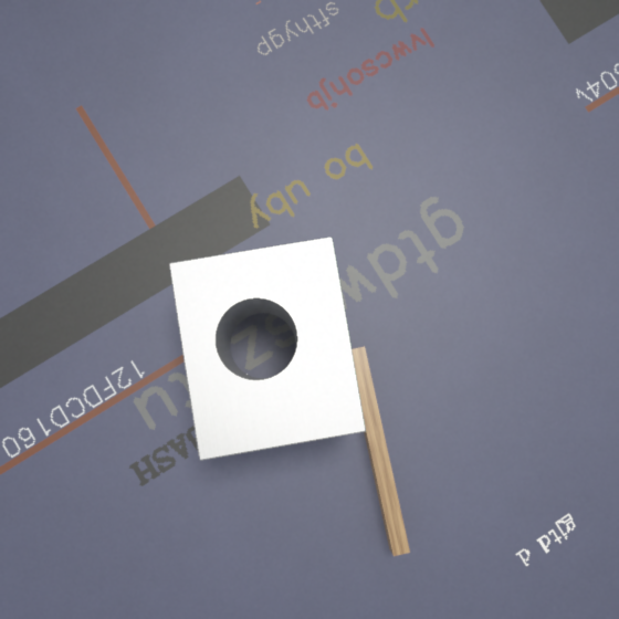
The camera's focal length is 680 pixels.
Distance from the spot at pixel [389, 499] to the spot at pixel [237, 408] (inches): 4.1
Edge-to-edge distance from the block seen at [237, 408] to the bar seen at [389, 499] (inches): 0.2
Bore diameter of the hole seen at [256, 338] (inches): 1.3
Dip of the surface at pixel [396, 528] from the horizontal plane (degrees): 0
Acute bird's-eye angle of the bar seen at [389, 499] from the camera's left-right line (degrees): 78
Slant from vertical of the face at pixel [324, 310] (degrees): 90
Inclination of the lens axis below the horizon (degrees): 85
